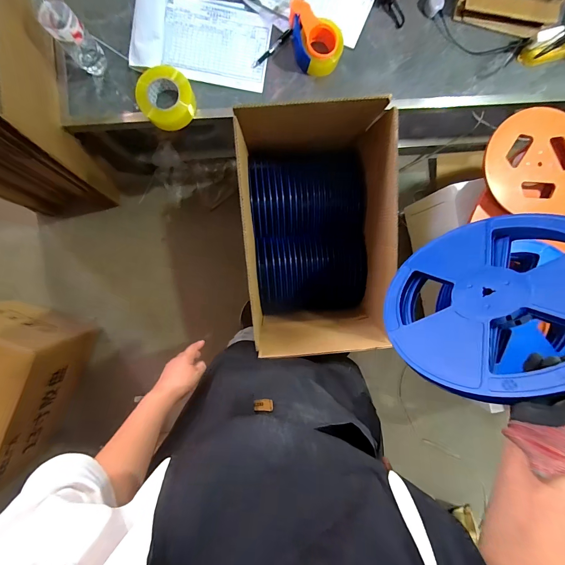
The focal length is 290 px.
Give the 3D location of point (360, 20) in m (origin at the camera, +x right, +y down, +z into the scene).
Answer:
(0.206, -0.697, 0.773)

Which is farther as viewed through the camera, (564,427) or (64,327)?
(64,327)

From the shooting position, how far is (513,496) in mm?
306

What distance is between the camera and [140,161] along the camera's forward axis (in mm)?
1107

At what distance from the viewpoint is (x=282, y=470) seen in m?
0.239

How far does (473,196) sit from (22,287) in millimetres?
1755

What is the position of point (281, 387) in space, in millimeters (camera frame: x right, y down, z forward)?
(-1, 167, 462)

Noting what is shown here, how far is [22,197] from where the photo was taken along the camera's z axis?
1.003 m

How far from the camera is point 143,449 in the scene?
15.69 inches

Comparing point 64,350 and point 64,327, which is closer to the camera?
point 64,350

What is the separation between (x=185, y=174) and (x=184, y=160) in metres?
0.108

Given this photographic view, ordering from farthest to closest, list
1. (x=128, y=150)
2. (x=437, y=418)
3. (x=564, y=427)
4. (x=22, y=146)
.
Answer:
1. (x=437, y=418)
2. (x=128, y=150)
3. (x=22, y=146)
4. (x=564, y=427)

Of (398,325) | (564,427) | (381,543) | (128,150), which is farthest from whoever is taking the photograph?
(128,150)

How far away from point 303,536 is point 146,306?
1.251m

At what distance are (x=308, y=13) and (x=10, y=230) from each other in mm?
1417

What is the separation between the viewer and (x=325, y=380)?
0.570m

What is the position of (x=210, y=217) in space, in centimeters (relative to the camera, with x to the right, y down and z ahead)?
(-31.2, -28.4, 126.6)

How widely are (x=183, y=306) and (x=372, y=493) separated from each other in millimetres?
1220

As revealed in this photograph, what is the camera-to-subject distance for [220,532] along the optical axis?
0.188 meters

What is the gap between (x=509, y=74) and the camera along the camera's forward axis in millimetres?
816

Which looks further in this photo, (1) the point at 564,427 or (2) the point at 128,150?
(2) the point at 128,150

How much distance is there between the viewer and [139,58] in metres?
0.763

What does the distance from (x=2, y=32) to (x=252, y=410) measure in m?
0.823
